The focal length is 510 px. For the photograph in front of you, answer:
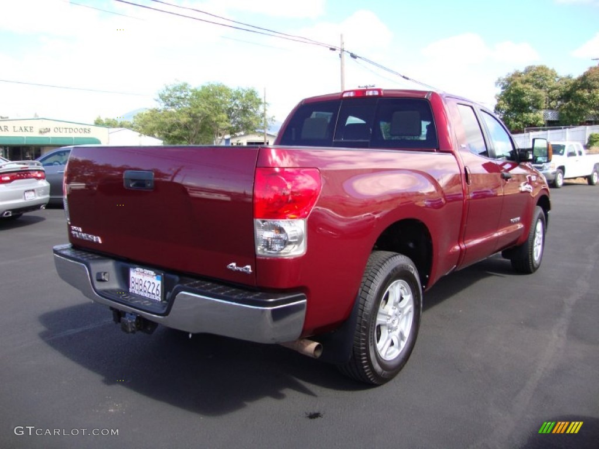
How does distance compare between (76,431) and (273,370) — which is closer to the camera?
(76,431)

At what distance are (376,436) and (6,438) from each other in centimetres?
203

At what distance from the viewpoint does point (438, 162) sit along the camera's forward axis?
3811 mm

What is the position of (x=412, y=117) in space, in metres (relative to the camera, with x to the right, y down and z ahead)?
(0.97, -0.92, 4.36)

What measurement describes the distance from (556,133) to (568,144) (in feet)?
49.8

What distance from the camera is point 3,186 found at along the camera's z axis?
9.23 metres

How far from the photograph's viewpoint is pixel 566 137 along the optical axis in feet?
109

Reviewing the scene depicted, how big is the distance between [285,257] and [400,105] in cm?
251

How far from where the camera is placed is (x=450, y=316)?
472 centimetres

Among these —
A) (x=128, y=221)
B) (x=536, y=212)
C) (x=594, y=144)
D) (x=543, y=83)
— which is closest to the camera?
(x=128, y=221)

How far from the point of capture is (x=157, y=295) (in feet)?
9.99

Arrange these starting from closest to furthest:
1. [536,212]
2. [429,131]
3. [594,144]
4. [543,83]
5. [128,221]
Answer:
[128,221], [429,131], [536,212], [594,144], [543,83]

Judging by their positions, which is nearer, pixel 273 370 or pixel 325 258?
pixel 325 258

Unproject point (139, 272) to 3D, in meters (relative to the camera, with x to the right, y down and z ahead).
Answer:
(-1.00, 0.30, 3.18)

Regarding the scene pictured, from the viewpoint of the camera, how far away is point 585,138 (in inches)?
1339

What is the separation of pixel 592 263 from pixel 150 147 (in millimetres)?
6387

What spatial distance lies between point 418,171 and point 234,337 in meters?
1.75

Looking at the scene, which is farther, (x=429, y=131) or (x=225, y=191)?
(x=429, y=131)

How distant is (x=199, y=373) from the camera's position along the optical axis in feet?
11.7

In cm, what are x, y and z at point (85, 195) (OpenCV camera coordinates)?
(-147, -20, 348)

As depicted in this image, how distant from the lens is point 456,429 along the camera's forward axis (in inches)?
112

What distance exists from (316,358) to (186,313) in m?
0.81

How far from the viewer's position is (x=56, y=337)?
13.8ft
